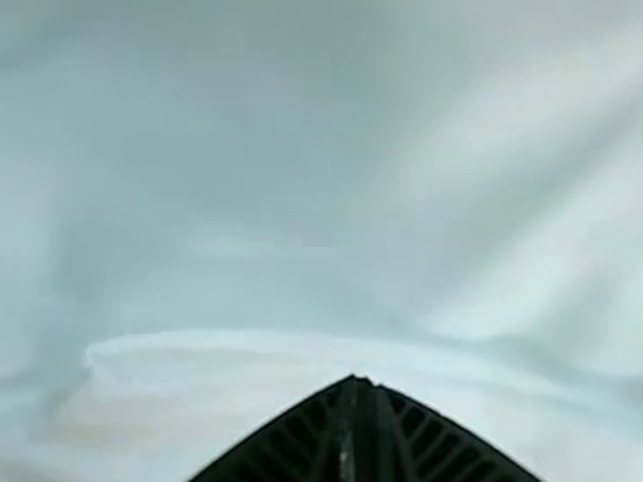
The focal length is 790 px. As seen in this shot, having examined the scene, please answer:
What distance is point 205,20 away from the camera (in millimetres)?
151

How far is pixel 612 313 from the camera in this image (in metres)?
0.15

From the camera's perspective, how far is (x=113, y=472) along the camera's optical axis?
0.553 ft

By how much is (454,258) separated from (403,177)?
0.062 ft

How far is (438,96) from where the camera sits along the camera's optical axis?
0.490ft

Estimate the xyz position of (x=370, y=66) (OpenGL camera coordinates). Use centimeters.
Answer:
(0.9, 3.2, -14.9)

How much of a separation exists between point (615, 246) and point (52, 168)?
0.356 ft

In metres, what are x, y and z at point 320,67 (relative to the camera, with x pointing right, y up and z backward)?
(0.000, 0.032, -0.151)

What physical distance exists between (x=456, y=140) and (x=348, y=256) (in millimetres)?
31

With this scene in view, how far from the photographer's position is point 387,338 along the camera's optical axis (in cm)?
15.7

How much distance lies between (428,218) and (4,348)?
0.283 feet

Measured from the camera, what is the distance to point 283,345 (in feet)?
0.52

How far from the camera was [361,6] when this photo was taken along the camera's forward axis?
147 mm

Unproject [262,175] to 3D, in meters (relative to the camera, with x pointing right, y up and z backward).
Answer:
(-0.011, 0.012, -0.157)

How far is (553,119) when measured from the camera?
0.15 m

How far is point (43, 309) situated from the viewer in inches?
6.46

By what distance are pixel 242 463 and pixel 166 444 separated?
0.06m

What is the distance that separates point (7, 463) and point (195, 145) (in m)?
0.07
